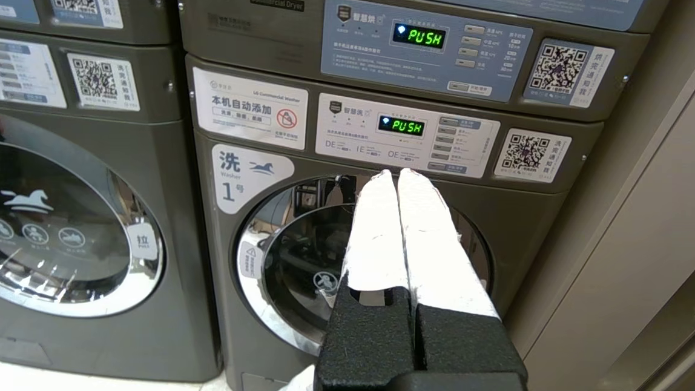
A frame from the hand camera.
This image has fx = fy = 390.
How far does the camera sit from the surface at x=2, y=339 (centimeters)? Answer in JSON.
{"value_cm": 112.6}
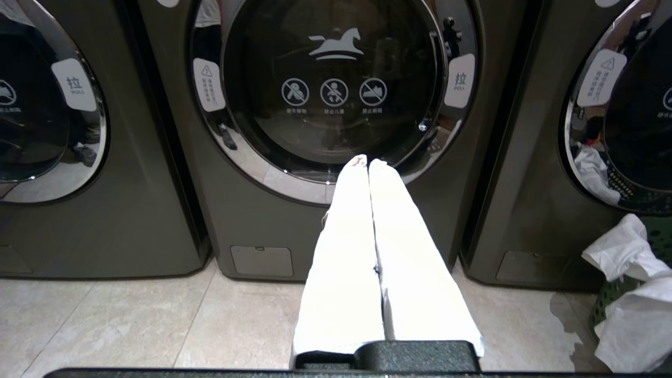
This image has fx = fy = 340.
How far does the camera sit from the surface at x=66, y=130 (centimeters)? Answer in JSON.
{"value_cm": 72.5}
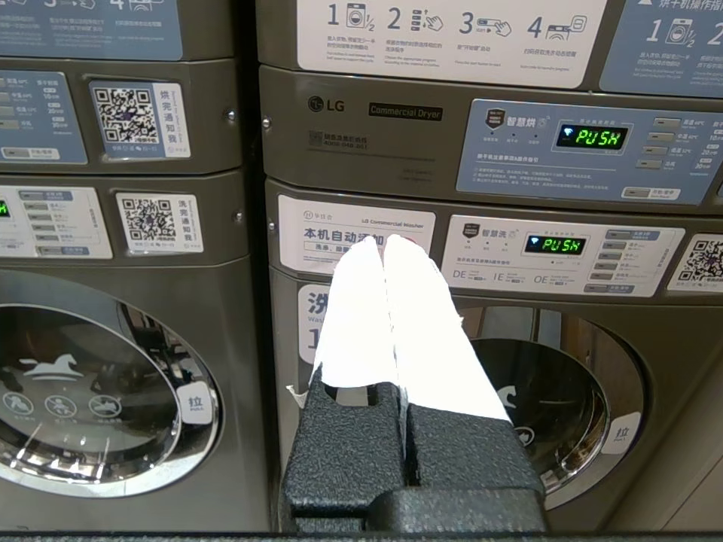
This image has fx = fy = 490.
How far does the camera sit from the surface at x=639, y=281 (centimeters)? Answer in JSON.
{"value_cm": 64.8}
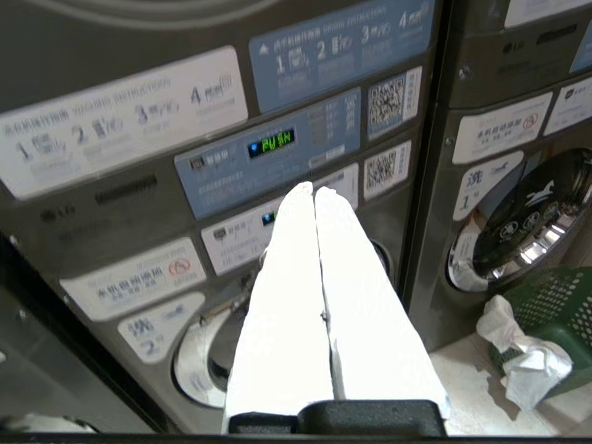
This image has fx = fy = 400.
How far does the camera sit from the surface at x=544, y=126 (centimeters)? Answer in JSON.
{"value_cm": 83.9}
